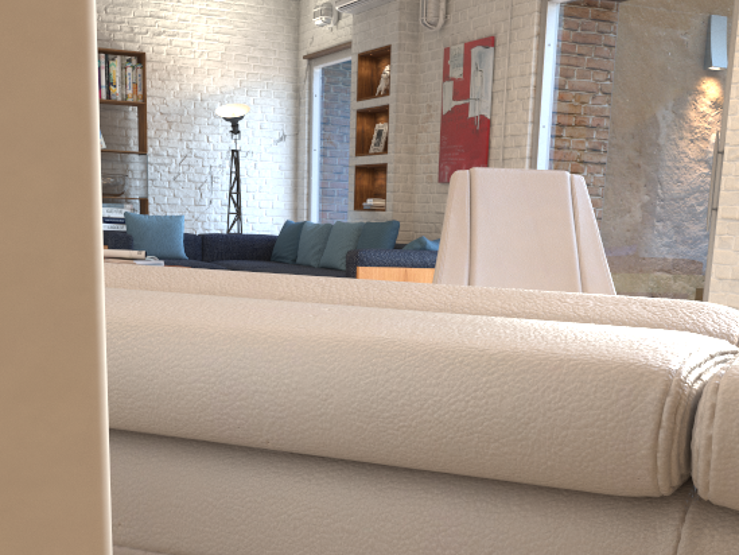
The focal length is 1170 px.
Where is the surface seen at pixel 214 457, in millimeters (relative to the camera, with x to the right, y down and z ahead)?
(-120, 137, 904)

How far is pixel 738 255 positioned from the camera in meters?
6.18

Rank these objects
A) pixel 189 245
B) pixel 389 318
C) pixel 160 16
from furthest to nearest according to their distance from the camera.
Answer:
pixel 160 16, pixel 189 245, pixel 389 318

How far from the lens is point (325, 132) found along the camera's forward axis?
11.9 metres

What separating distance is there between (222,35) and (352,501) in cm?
1150

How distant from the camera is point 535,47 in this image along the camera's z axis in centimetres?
817

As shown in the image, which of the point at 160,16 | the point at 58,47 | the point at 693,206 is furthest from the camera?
the point at 160,16

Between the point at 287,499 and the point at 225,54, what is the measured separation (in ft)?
37.6

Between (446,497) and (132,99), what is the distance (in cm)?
1090

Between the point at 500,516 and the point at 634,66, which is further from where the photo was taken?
the point at 634,66

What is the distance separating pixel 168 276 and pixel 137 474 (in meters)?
0.34

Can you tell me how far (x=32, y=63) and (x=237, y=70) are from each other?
11.9 meters

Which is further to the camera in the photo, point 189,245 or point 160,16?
point 160,16

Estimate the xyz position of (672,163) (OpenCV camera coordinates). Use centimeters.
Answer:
(171, -62, 689)

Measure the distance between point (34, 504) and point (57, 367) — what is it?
5 centimetres

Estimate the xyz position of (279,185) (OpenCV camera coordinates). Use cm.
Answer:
(-89, -88, 1229)

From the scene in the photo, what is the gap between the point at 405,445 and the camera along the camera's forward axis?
80cm

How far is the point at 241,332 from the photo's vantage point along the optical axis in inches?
34.2

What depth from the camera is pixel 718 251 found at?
6327mm

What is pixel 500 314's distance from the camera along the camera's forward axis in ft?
3.39

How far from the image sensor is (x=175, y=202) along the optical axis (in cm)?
1189

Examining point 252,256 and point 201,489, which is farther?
point 252,256

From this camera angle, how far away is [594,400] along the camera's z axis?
0.73 metres
